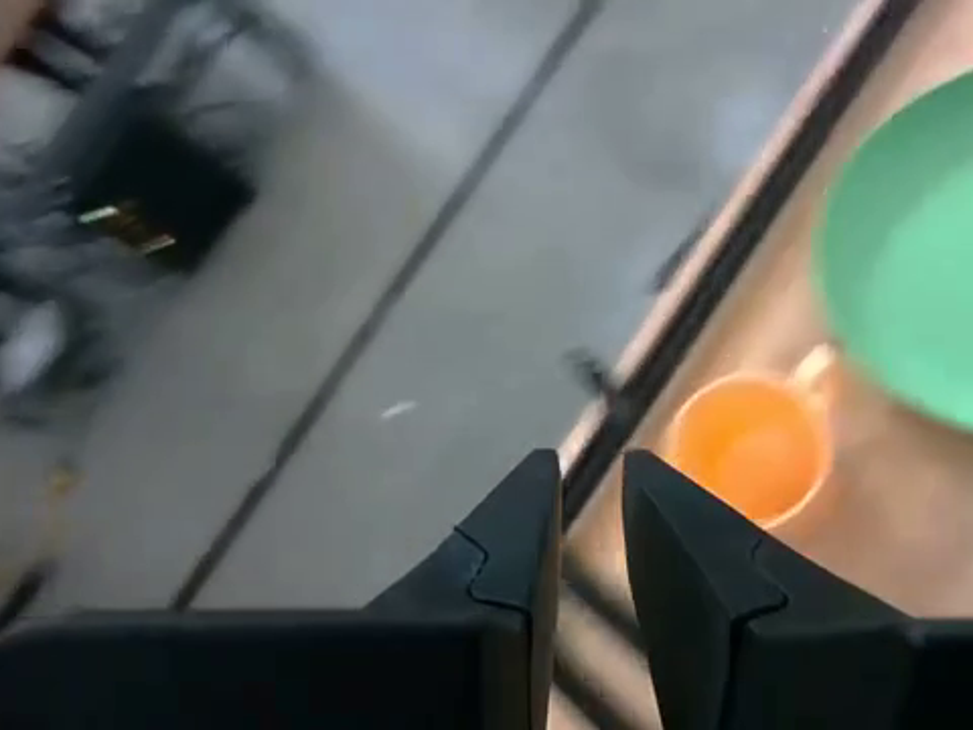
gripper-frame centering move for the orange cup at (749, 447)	right: 12 centimetres / down: 14 centimetres
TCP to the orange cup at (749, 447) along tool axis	29 centimetres
